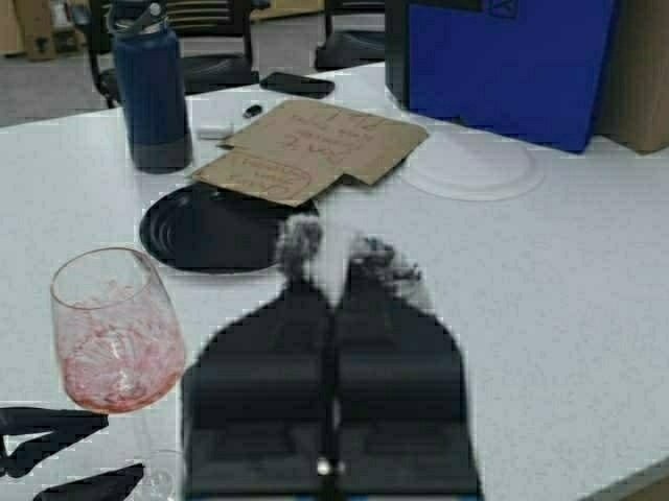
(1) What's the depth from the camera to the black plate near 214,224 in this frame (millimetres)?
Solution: roughly 836 millimetres
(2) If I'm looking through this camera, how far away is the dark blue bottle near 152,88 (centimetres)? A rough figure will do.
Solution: roughly 87 centimetres
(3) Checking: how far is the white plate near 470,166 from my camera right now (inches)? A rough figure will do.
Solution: roughly 37 inches
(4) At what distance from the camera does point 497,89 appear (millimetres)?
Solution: roughly 1000 millimetres
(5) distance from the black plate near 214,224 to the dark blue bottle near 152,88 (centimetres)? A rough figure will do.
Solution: roughly 20 centimetres
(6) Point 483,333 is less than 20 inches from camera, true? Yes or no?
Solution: no
